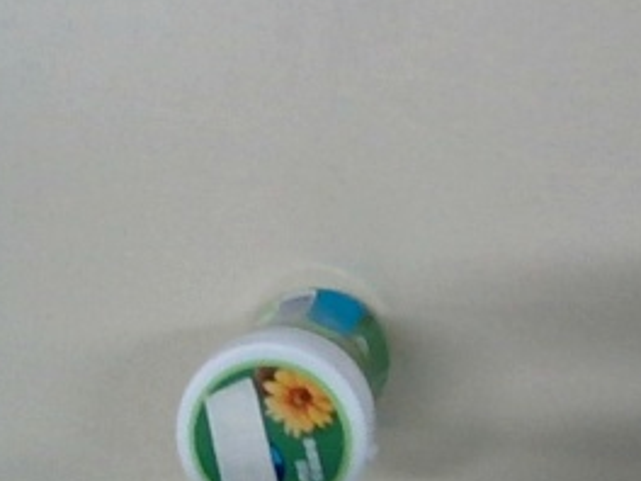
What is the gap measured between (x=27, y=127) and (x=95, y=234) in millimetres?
46

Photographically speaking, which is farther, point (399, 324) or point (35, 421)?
point (35, 421)

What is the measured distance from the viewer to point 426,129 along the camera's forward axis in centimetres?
32.6

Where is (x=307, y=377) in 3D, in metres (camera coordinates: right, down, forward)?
(-0.003, 0.037, 0.261)

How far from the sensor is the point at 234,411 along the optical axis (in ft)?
0.870

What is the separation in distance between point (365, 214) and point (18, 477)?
6.64 inches

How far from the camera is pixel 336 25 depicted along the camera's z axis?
0.325 metres

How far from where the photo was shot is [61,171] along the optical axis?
1.147 ft

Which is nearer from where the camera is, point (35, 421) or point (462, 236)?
point (462, 236)

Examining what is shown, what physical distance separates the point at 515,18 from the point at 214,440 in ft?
0.558

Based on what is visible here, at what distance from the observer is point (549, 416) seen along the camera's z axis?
33.4cm

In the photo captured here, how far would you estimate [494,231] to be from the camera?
0.327 m

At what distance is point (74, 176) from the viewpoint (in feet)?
1.145

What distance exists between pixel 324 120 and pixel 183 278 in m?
0.078

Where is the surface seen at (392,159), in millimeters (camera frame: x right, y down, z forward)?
(26, -29, 329)

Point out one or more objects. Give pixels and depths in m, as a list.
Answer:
- tray (620, 112): 0.314 m

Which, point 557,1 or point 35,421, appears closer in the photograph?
point 557,1

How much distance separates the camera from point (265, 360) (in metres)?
0.264
